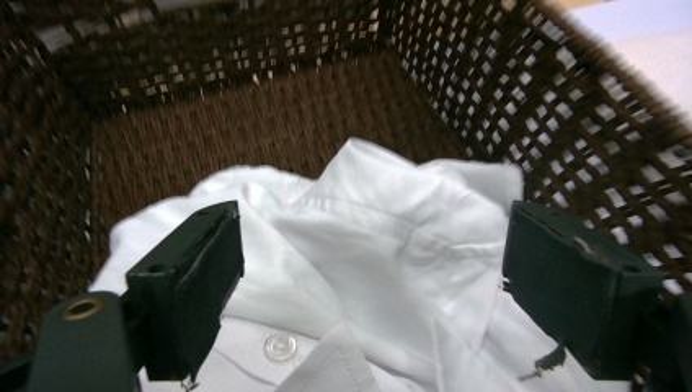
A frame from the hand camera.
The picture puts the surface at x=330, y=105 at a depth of 277 millimeters.
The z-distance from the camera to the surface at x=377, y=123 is 268 millimeters.
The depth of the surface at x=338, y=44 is 298 millimeters.
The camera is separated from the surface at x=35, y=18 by 218 millimeters.
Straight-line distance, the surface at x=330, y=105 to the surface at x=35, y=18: 193 millimeters.
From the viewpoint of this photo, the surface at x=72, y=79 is 248 millimeters away.
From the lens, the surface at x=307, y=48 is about 291 millimeters away.
